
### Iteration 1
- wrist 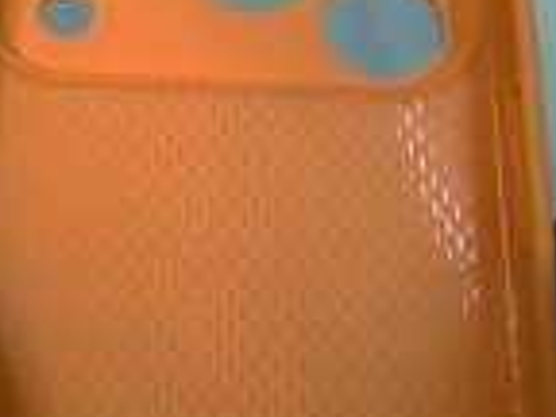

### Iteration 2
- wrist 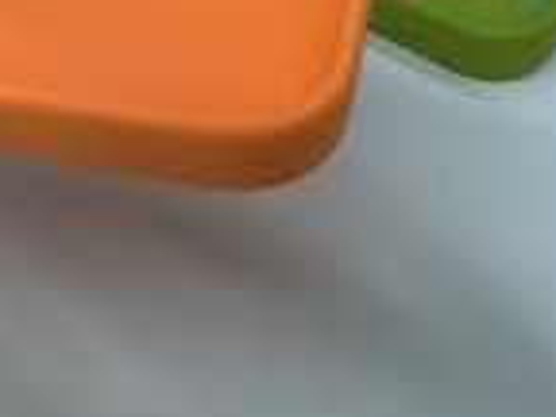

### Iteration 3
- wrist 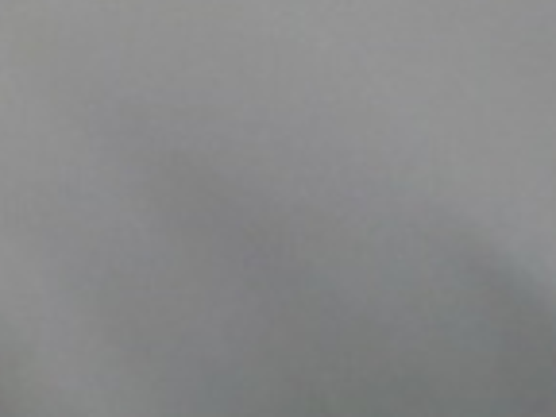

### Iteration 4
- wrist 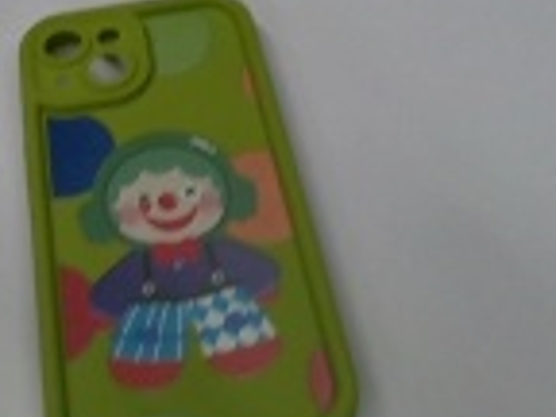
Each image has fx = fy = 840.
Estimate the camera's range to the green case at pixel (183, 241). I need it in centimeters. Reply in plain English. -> Looking through the camera, the green case at pixel (183, 241) is about 22.5 cm away.
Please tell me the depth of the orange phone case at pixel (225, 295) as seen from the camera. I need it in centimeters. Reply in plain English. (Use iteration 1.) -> The distance between the camera and the orange phone case at pixel (225, 295) comes out to 9.1 cm.
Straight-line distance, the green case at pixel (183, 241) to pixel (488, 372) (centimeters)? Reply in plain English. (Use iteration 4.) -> Measured point to point, the green case at pixel (183, 241) and pixel (488, 372) are 8.3 cm apart.
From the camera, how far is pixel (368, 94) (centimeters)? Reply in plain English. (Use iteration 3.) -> Pixel (368, 94) is at a depth of 17.5 cm.
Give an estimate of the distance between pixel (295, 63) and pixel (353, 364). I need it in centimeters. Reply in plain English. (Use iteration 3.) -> In the real scene, pixel (295, 63) and pixel (353, 364) are separated by 6.7 cm, point to point.
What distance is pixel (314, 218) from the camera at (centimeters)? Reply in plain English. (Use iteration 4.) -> The range from the camera to pixel (314, 218) is 24.3 cm.
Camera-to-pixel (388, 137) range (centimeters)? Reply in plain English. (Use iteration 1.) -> From the lens, pixel (388, 137) is about 9.9 cm away.
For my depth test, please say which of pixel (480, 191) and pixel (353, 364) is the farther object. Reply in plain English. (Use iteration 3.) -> Of pixel (480, 191) and pixel (353, 364), the camera is farther from pixel (480, 191).
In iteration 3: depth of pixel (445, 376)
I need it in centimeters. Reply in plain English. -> The camera depth at pixel (445, 376) is 14.2 cm.
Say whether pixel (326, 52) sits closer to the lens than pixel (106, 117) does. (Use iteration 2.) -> No.
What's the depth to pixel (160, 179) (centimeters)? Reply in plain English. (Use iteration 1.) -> Pixel (160, 179) has a depth from the camera of 9.3 cm.
